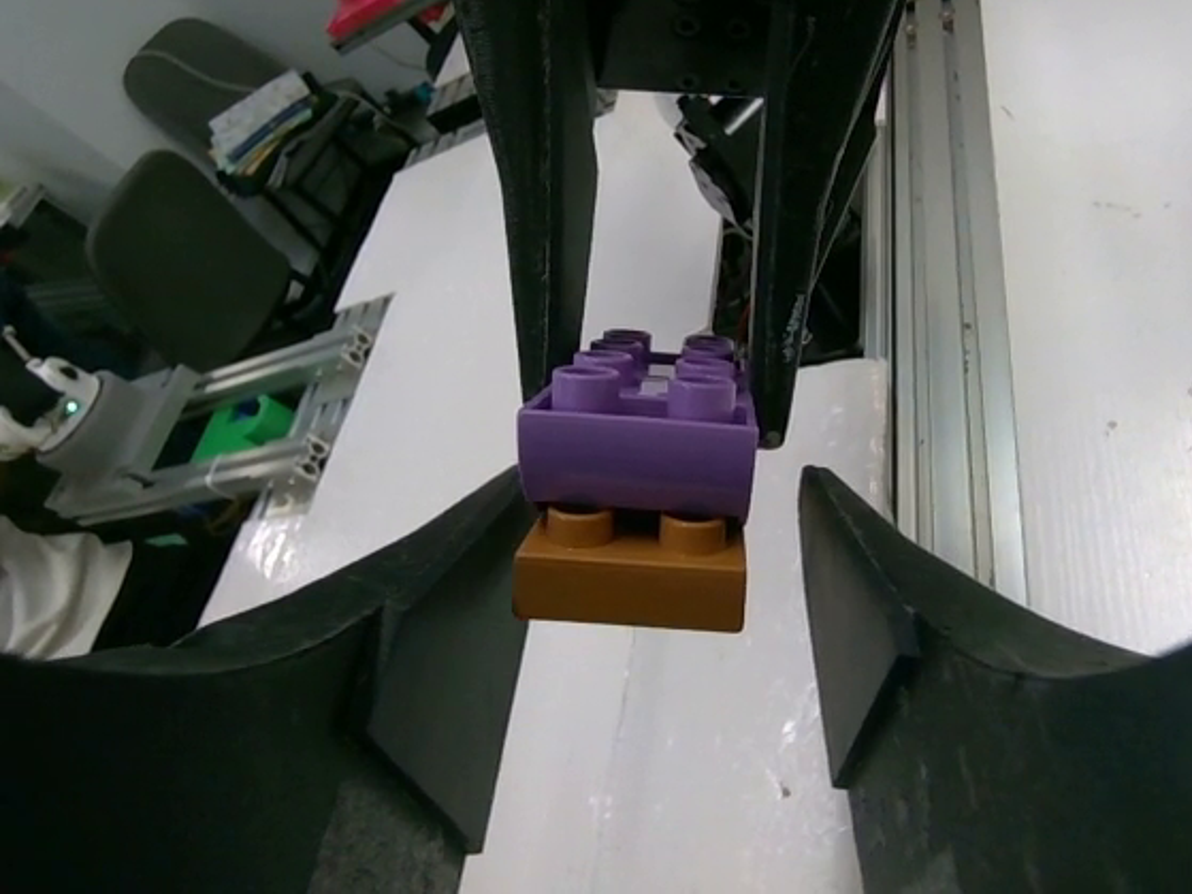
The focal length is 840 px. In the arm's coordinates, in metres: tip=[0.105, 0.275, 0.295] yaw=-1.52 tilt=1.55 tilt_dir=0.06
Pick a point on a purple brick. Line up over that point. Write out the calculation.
Purple brick: at (666, 440)
Going straight down, the gripper lands at: (1007, 798)
Offset right in the picture ~ 0.017 m, ignoring height (the point only appears left of the landing spot because of the viewpoint)
Offset up in the picture ~ -0.015 m, ignoring height (the point only appears above the landing spot because of the viewpoint)
Picture right, in the arm's axes = (cos(yaw), sin(yaw)) = (cos(-1.52), sin(-1.52)) = (0.051, -0.999)
Picture up, in the arm's axes = (-sin(yaw), cos(yaw)) = (0.999, 0.051)
Move = offset right * picture right + offset up * picture up = 0.017 * (0.051, -0.999) + (-0.015) * (0.999, 0.051) = (-0.014, -0.018) m
New position = tip + move = (0.105, 0.275) + (-0.014, -0.018) = (0.091, 0.257) m
Length of the move = sqrt((-0.014)**2 + (-0.018)**2) = 0.023 m
Lined up before the move (within 0.02 m)? 0.023 >= 0.02, so no
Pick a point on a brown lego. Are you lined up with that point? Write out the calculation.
Brown lego: at (589, 564)
Going straight down, the gripper lands at: (1007, 798)
Offset right in the picture ~ 0.004 m
Offset up in the picture ~ -0.028 m, ignoring height (the point only appears above the landing spot because of the viewpoint)
Picture right, in the arm's axes = (cos(yaw), sin(yaw)) = (cos(-1.52), sin(-1.52)) = (0.051, -0.999)
Picture up, in the arm's axes = (-sin(yaw), cos(yaw)) = (0.999, 0.051)
Move = offset right * picture right + offset up * picture up = 0.004 * (0.051, -0.999) + (-0.028) * (0.999, 0.051) = (-0.028, -0.005) m
New position = tip + move = (0.105, 0.275) + (-0.028, -0.005) = (0.077, 0.270) m
Length of the move = sqrt((-0.028)**2 + (-0.005)**2) = 0.028 m
Lined up (within 0.02 m)? 0.028 >= 0.02, so no
